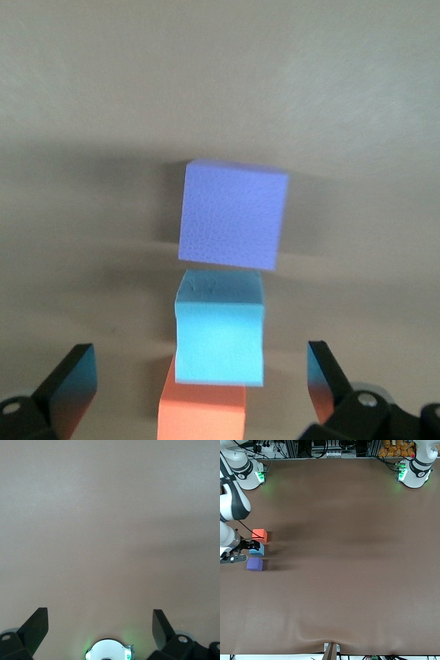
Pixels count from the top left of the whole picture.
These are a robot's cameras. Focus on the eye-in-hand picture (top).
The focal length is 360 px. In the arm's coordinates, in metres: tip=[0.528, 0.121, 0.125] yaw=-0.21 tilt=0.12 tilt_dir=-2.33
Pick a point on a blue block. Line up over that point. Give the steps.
Blue block: at (219, 338)
Spot straight below the gripper: (214, 289)
Error right in the picture: about 0.004 m
Error up in the picture: about -0.027 m
Picture right, in the arm's axes = (cos(yaw), sin(yaw)) = (cos(-0.21), sin(-0.21)) = (0.978, -0.208)
Picture up, in the arm's axes = (-sin(yaw), cos(yaw)) = (0.208, 0.978)
Move = error right * picture right + error up * picture up = 0.004 * (0.978, -0.208) + (-0.027) * (0.208, 0.978) = (-0.002, -0.027) m
New position = tip + move = (0.528, 0.121) + (-0.002, -0.027) = (0.526, 0.094) m
Length of the move = sqrt((-0.002)^2 + (-0.027)^2) = 0.027 m
Lined up to begin with (within 0.02 m)? 0.027 >= 0.02, so no
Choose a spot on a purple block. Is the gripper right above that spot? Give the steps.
Purple block: at (233, 215)
Spot straight below the gripper: (214, 289)
Error right in the picture: about 0.012 m
Error up in the picture: about 0.048 m
Picture right, in the arm's axes = (cos(yaw), sin(yaw)) = (cos(-0.21), sin(-0.21)) = (0.978, -0.208)
Picture up, in the arm's axes = (-sin(yaw), cos(yaw)) = (0.208, 0.978)
Move = error right * picture right + error up * picture up = 0.012 * (0.978, -0.208) + 0.048 * (0.208, 0.978) = (0.022, 0.044) m
New position = tip + move = (0.528, 0.121) + (0.022, 0.044) = (0.550, 0.165) m
Length of the move = sqrt(0.022^2 + 0.044^2) = 0.049 m
Lined up (within 0.02 m)? 0.049 >= 0.02, so no
